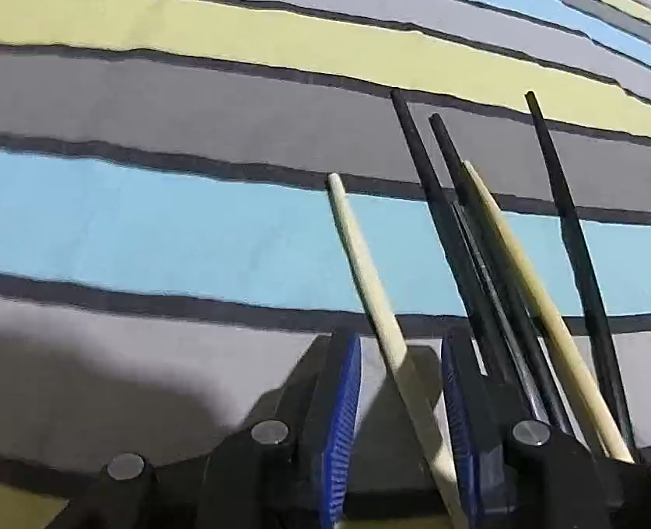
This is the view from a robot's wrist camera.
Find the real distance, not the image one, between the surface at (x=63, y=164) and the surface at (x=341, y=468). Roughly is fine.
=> 13 centimeters
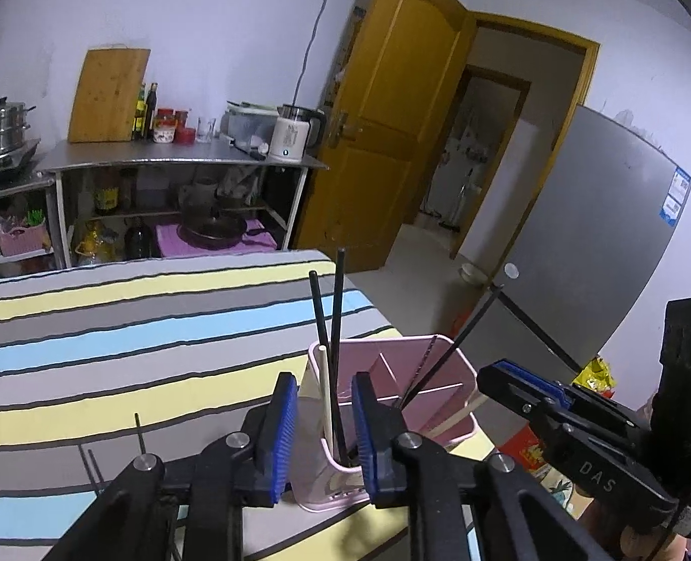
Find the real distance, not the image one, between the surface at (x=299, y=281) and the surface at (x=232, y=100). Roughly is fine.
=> 124 centimeters
